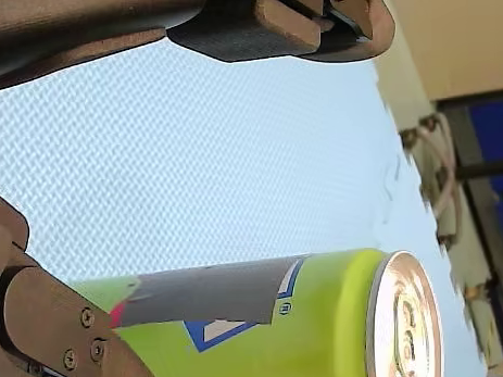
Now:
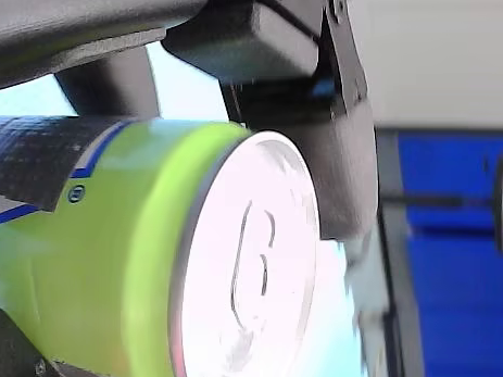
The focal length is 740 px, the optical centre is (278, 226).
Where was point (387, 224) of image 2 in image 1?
[474, 194]
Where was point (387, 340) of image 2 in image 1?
[494, 308]
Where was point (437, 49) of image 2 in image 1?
[489, 21]
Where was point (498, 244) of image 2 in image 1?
out of view
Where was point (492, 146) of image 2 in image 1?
out of view
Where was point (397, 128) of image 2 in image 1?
[465, 99]
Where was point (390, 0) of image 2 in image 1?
out of view
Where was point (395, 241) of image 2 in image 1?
[486, 211]
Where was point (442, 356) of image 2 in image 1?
out of view
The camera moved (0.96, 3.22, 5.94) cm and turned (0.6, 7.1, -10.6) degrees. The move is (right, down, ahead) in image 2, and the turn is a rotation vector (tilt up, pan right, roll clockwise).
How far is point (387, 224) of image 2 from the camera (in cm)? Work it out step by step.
Match in image 1: (474, 194)
Lens distortion: too large to triangulate
Depth by eye ≈ 300.9 cm
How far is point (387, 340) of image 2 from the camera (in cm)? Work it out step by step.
Match in image 1: (494, 308)
Lens distortion: too large to triangulate
Depth by eye ≈ 317.7 cm
